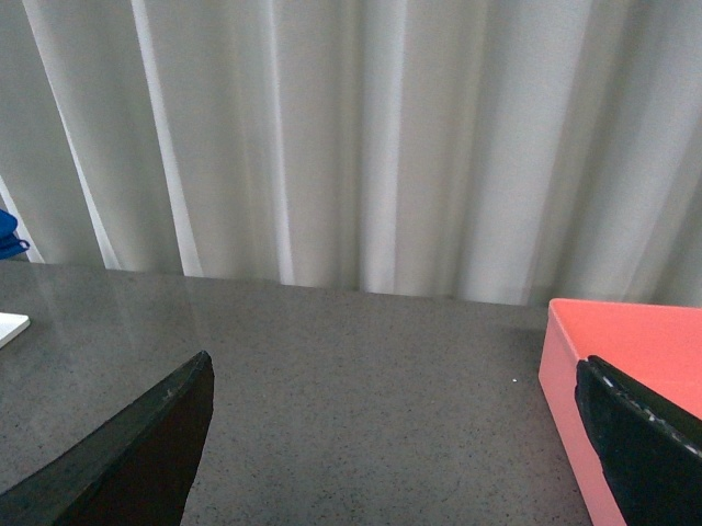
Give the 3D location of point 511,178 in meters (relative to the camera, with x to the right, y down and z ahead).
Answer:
(0.211, -0.119, 0.573)

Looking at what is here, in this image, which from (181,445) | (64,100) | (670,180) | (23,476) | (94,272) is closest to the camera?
(181,445)

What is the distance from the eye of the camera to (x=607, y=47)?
0.502 metres

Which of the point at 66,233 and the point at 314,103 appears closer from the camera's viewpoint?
the point at 314,103

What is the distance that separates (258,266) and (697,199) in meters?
0.639

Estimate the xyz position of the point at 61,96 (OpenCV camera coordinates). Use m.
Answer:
(-0.394, -0.234, 0.588)

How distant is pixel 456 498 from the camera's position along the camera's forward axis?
1.255 ft

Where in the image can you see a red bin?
(625, 363)

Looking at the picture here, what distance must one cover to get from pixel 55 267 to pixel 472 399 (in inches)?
28.46

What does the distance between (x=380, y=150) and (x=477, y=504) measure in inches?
16.72

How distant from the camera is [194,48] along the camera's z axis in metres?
0.558

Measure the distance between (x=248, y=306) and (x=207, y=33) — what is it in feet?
1.228

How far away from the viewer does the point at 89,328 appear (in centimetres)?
60.7

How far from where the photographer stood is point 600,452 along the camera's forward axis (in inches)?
3.55

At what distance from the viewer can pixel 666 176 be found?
1.707 ft

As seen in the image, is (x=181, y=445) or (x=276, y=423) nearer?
(x=181, y=445)

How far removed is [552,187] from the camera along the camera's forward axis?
22.35 inches

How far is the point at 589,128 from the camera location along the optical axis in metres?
0.555
